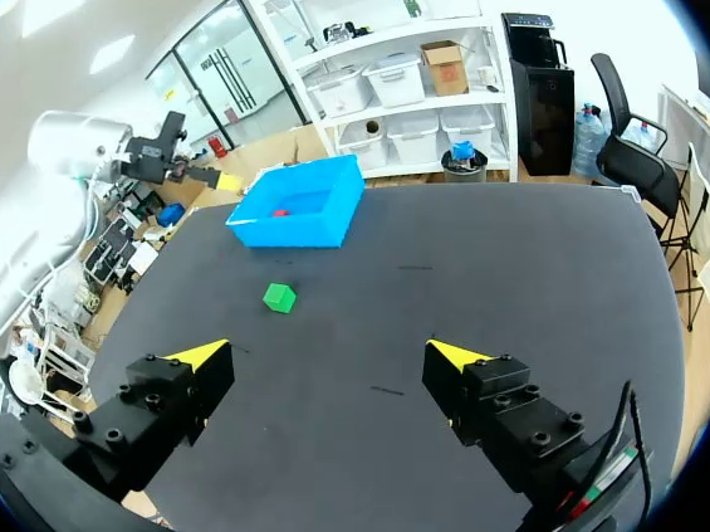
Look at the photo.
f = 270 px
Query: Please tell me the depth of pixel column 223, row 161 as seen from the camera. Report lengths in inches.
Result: 140.1 in
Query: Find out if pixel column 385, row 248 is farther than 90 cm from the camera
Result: nope
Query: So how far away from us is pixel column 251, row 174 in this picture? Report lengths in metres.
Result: 2.695 m
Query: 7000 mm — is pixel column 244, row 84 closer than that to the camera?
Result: yep
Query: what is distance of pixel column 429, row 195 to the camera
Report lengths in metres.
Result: 0.422 m
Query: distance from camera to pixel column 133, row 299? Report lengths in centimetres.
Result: 55.6 cm
